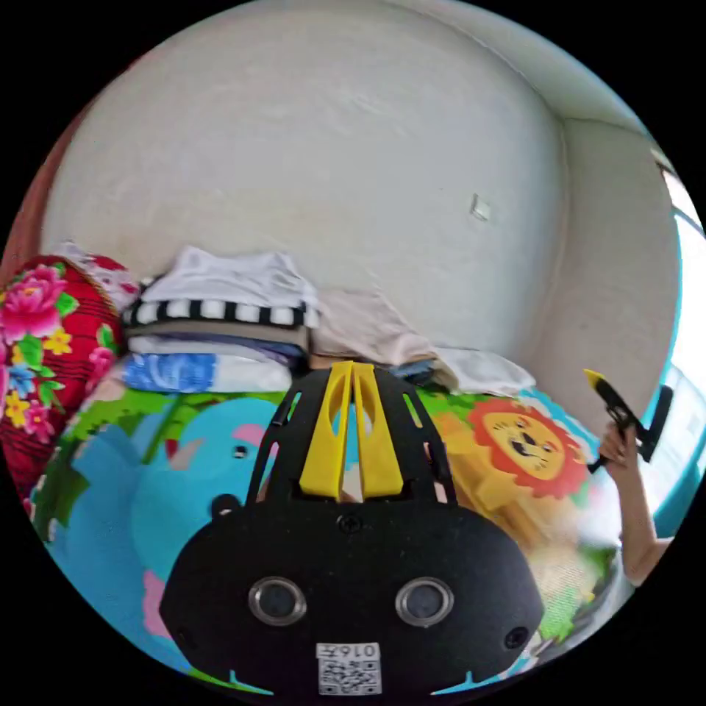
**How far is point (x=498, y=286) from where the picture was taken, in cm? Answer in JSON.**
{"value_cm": 114.2}

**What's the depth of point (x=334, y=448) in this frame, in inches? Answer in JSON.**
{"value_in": 2.8}

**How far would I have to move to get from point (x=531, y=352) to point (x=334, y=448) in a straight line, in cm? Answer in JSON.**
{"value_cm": 229.7}

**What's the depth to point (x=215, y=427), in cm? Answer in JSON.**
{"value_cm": 34.7}

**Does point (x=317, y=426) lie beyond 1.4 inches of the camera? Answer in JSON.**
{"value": true}

